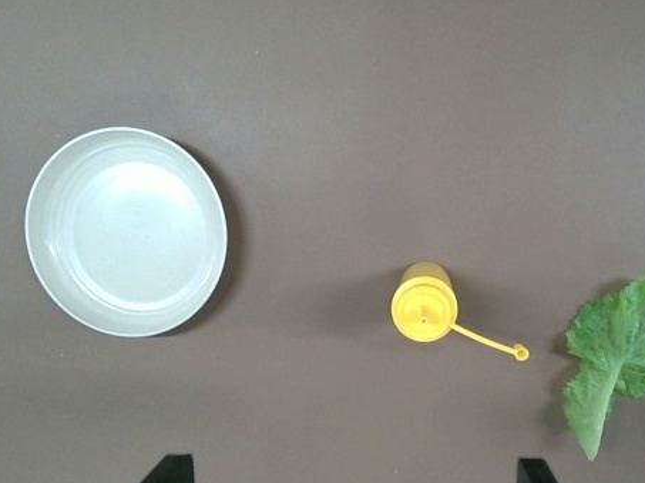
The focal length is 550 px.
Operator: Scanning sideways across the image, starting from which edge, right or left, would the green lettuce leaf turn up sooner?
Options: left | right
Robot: right
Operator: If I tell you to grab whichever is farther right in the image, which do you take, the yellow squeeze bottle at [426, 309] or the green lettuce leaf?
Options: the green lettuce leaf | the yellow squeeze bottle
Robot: the green lettuce leaf
